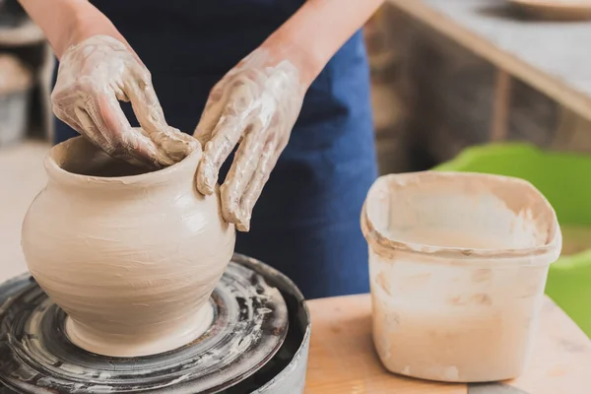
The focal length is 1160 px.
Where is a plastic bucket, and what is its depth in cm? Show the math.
Position in the image: (456, 272)
Opposite edges: (452, 380), (460, 173)
Size in pixels = sqrt((460 - 452)^2 + (380 - 173)^2) = 207 px
Actual size: about 19.4 cm
Depth = focal length * actual size / size in pixels = 1160 * 19.4 / 207 = 108.7 cm
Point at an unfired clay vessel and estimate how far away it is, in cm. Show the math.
Position in the image: (126, 249)
Opposite edges: (49, 155), (195, 336)
Size in pixels = sqrt((195 - 49)^2 + (336 - 155)^2) = 233 px
Actual size: about 20.0 cm
Depth = focal length * actual size / size in pixels = 1160 * 20.0 / 233 = 99.6 cm
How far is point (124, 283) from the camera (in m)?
0.98
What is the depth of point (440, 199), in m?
1.18
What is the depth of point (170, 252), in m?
0.99
